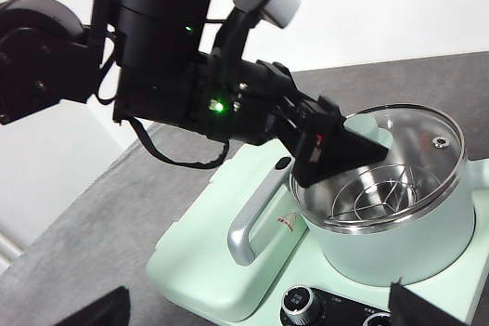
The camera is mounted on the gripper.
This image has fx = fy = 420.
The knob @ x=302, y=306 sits 39.1 centimetres from the camera.
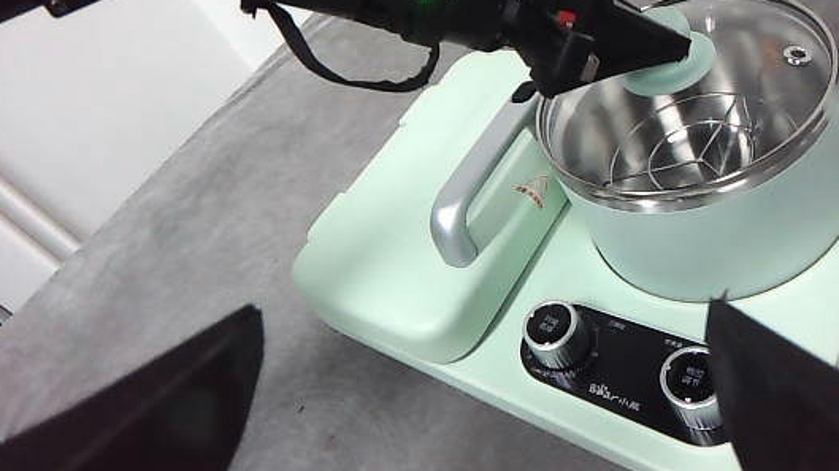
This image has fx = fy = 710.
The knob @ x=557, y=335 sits 39.2 centimetres from the camera.
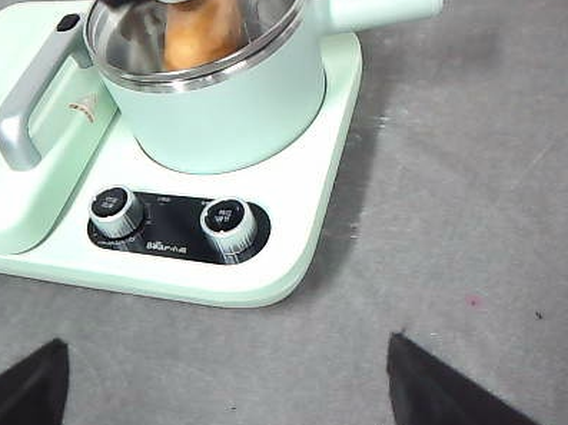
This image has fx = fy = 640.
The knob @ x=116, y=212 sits 43.1 centimetres from the camera.
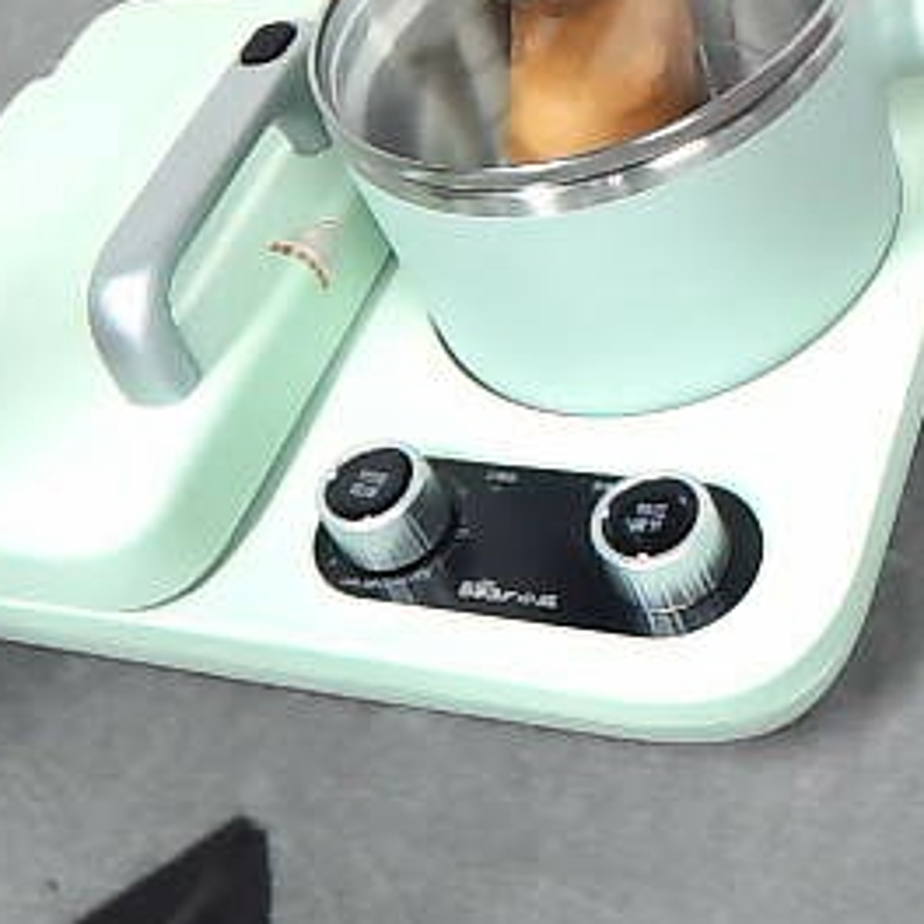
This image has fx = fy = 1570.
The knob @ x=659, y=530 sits 40.3 centimetres from the camera.
